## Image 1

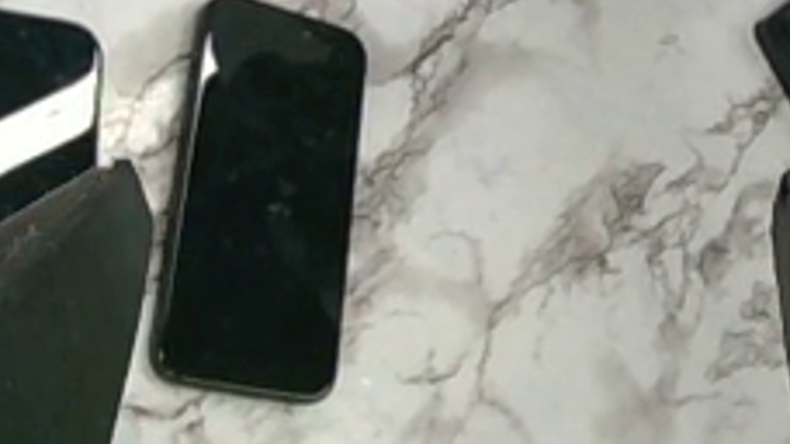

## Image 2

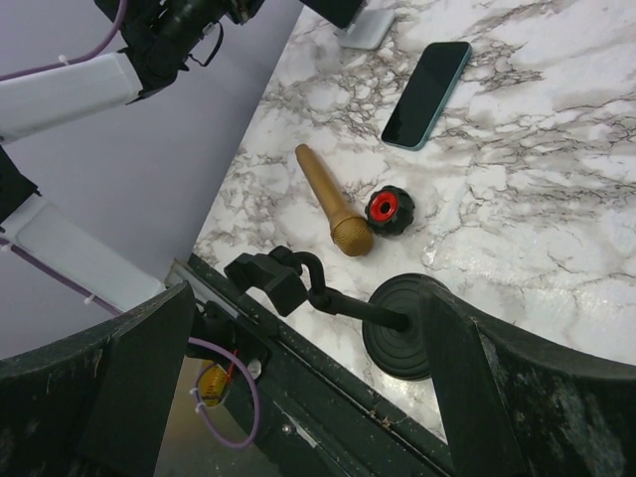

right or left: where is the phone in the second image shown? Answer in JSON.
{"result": "right"}
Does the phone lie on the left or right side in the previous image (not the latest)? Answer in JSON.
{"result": "left"}
